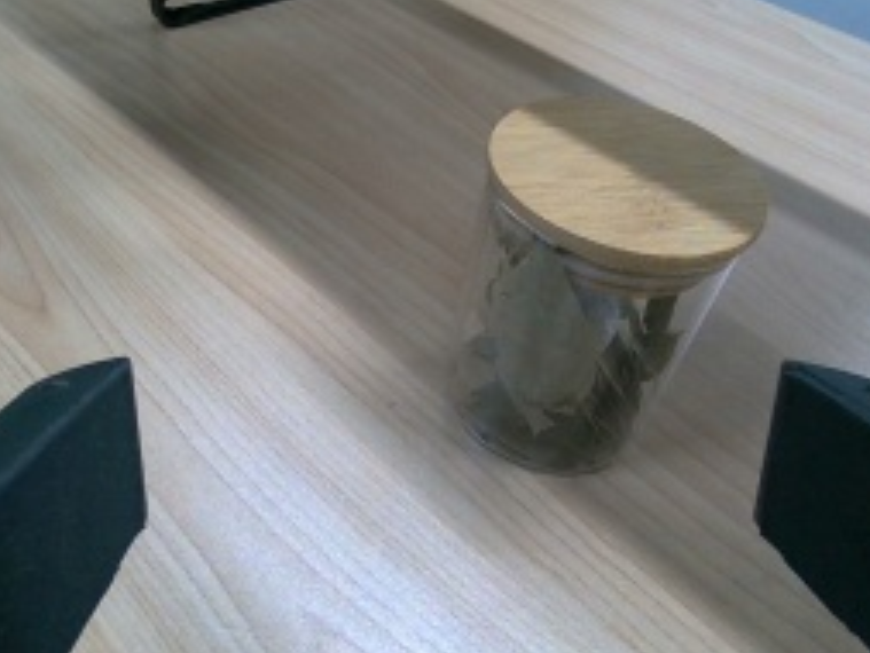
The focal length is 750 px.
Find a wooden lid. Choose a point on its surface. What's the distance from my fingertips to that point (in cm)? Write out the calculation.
Where the fingertips would meet: at (442, 396), depth ≈ 11.2 cm
Wooden lid: at (624, 183), depth ≈ 17.5 cm
Ahead = object depth − fingertip depth = 17.5 − 11.2 = 6.3 cm
Right of the fingertips ≈ 4.8 cm
Down from the fingertips ≈ -4.6 cm
Total distance = √(ahead² + right² + down²) = √(6.3² + 4.8² + (-4.6)²) = 9.2 cm
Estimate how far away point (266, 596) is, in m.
0.188
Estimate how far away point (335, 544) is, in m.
0.199
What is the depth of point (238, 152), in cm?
32.2
